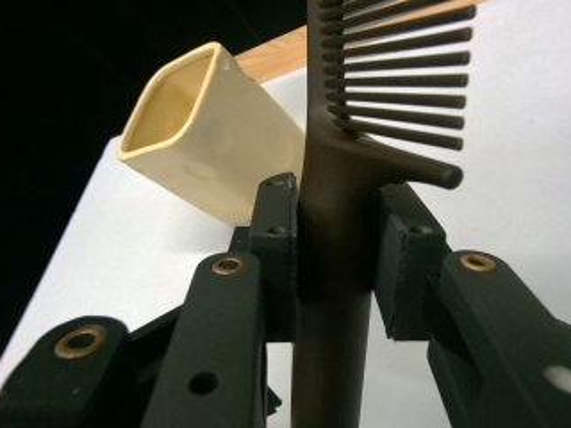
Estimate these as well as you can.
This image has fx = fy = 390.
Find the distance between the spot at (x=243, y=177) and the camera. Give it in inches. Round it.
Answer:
10
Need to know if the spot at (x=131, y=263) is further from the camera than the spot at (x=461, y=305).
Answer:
yes
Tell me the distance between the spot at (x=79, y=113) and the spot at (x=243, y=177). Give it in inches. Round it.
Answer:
42
